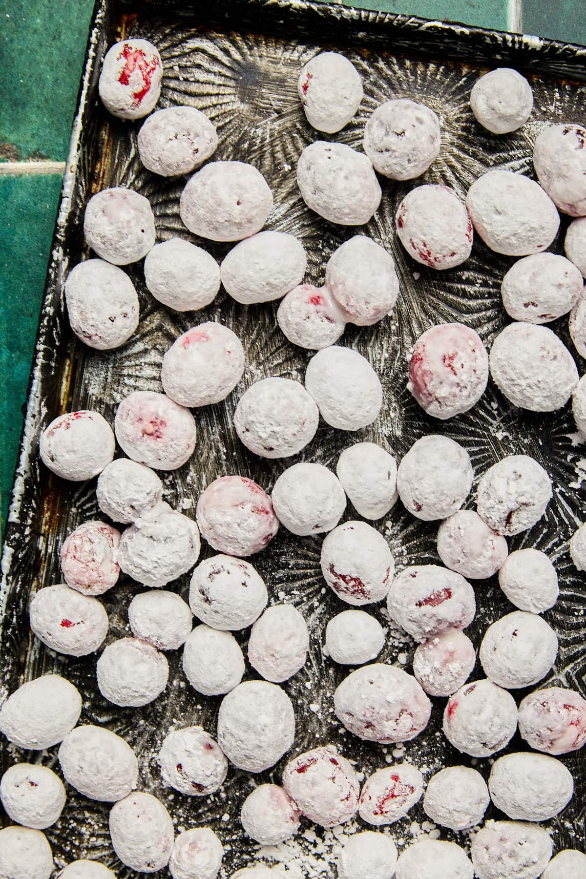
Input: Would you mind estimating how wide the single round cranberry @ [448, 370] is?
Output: 1.6 centimetres
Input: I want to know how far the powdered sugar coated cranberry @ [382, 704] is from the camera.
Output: 22.4 centimetres
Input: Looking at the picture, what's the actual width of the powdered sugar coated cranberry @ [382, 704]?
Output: 1.6 centimetres
